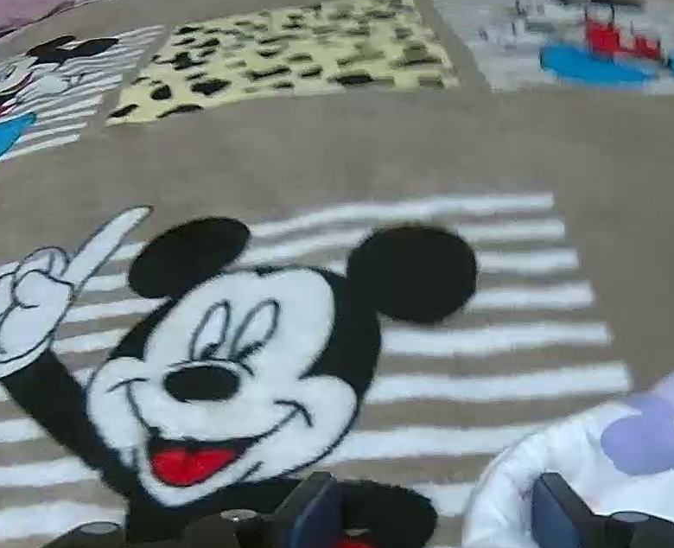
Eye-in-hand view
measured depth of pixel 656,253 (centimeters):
25.8
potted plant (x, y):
potted plant not visible
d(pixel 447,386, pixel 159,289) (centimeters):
14.1
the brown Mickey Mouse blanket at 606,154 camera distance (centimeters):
33.4
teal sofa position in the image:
no teal sofa in view
